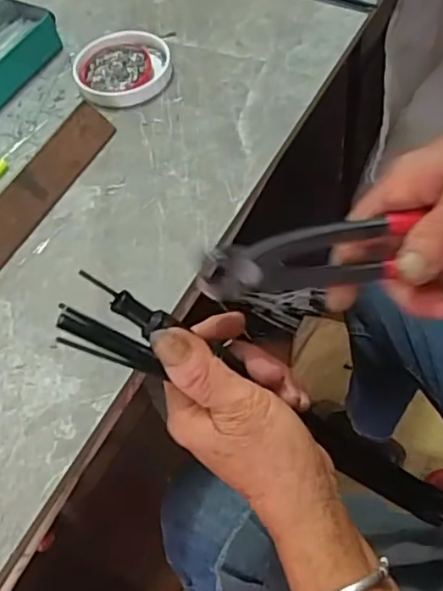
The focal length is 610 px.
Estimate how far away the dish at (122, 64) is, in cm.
55.9
